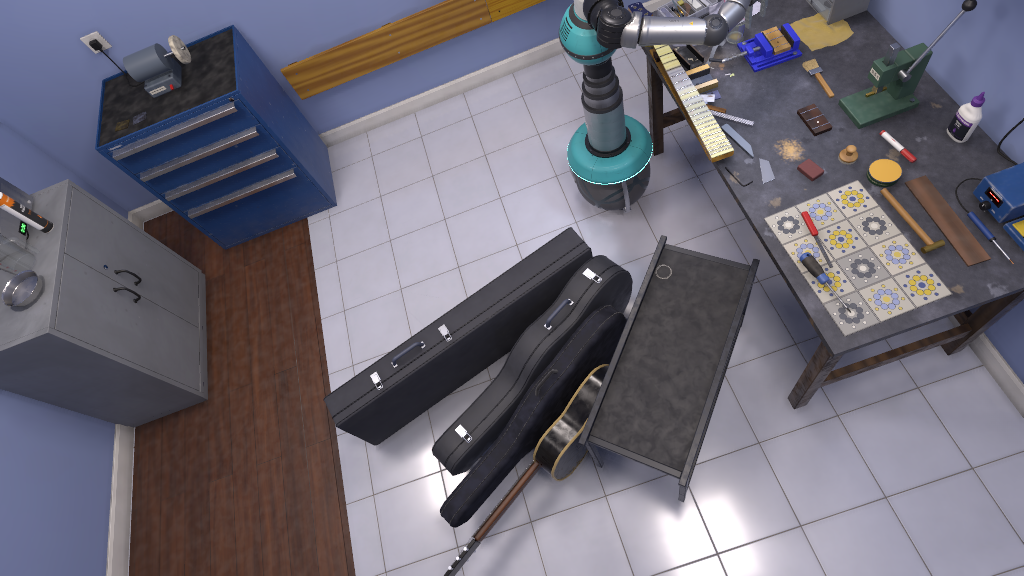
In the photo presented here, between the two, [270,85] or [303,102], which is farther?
[303,102]

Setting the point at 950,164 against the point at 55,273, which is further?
the point at 55,273

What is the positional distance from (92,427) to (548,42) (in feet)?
9.686

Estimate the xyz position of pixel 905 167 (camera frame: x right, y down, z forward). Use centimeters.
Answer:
(116.8, -35.8, 176.0)

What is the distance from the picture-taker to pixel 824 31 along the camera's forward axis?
80.86 inches

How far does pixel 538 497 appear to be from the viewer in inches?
90.85

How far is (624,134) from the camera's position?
7.972 ft

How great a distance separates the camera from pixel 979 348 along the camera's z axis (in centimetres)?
214.1

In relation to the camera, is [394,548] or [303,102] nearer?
[394,548]

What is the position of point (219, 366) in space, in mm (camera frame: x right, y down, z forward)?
(-1449, 389, 2937)

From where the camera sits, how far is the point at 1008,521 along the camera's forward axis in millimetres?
1934

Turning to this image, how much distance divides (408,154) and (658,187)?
1380 millimetres

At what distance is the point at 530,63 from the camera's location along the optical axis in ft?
11.018

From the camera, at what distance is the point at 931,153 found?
5.777 feet

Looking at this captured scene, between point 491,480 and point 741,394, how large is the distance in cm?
101.9

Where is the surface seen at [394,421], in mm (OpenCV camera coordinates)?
(-491, 558, 2477)

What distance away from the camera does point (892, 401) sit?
2170 mm

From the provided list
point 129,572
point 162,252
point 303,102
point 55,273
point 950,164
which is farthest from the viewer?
point 303,102

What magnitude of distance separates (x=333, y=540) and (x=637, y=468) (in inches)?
49.72

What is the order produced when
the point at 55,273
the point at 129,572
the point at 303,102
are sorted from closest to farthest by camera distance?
the point at 55,273, the point at 129,572, the point at 303,102

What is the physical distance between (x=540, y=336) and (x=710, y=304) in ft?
2.012

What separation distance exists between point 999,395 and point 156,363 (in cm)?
332.2

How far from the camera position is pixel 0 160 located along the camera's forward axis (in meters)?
2.721
